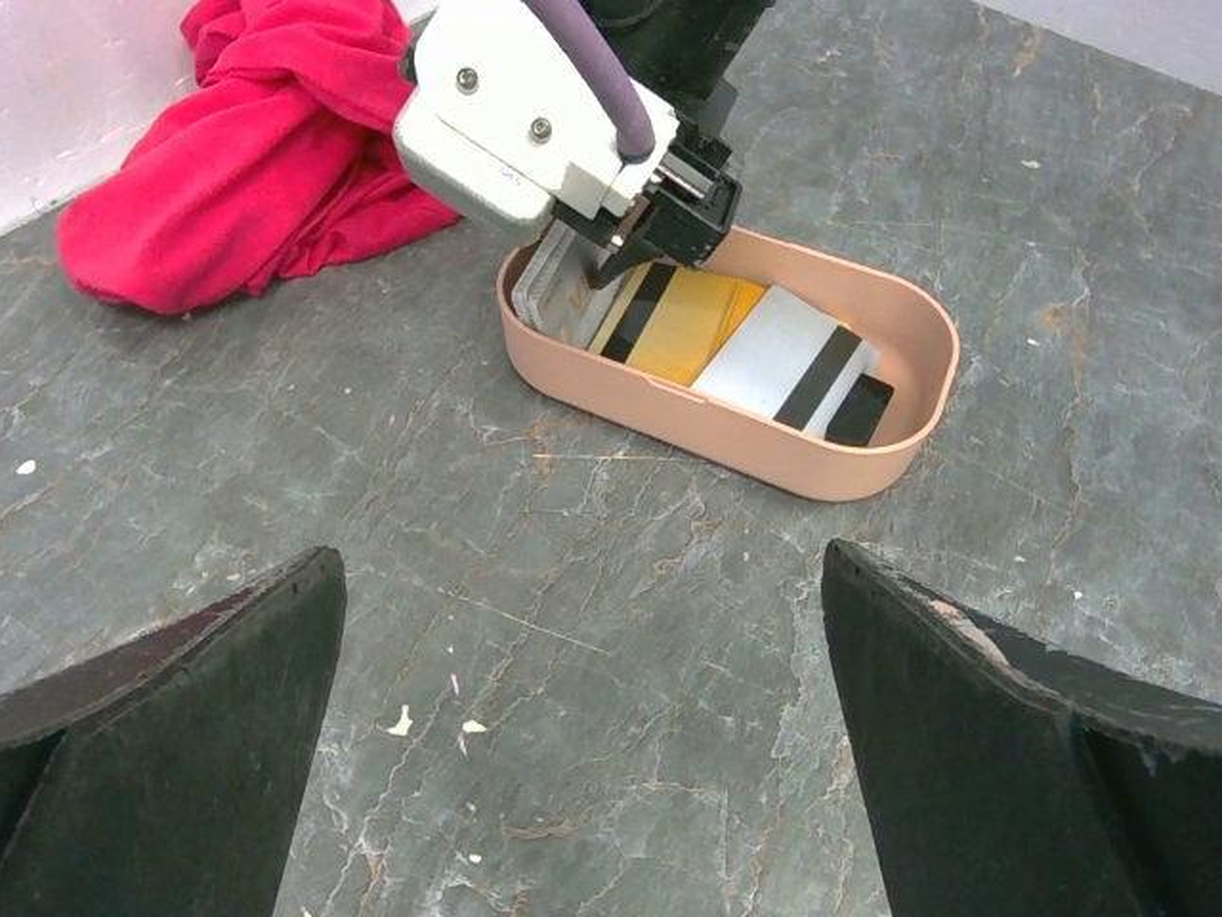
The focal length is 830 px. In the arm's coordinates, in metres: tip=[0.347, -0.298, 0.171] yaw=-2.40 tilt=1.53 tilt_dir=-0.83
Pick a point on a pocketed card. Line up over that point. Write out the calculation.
Pocketed card: at (558, 306)
Spot straight below the gripper: (598, 800)
Offset right in the image ≈ -0.013 m
Offset up in the image ≈ 0.183 m
Image right, in the arm's axes = (cos(yaw), sin(yaw)) = (cos(-2.40), sin(-2.40)) = (-0.737, -0.675)
Image up, in the arm's axes = (-sin(yaw), cos(yaw)) = (0.675, -0.737)
Move = offset right × image right + offset up × image up = -0.013 × (-0.737, -0.675) + 0.183 × (0.675, -0.737) = (0.133, -0.126) m
Goal = tip + move = (0.347, -0.298) + (0.133, -0.126) = (0.480, -0.424) m
Distance to move = √(0.133² + (-0.126)²) = 0.183 m
Lined up to begin with (within 0.02 m)? 0.183 ≥ 0.02, so no
